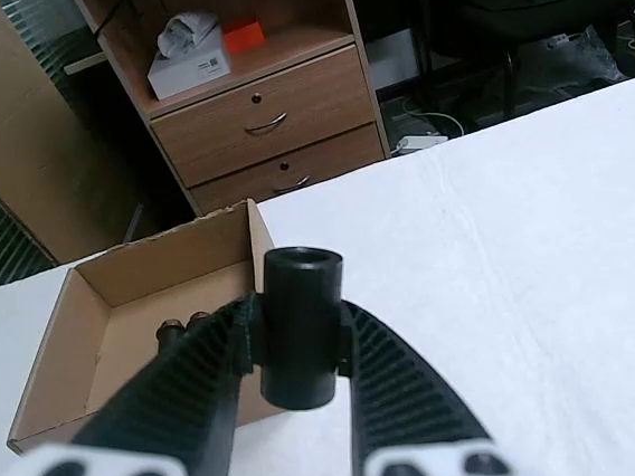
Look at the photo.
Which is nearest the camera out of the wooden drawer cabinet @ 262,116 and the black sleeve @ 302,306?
The black sleeve

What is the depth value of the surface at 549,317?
26.6 centimeters

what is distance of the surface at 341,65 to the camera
92.1 centimeters

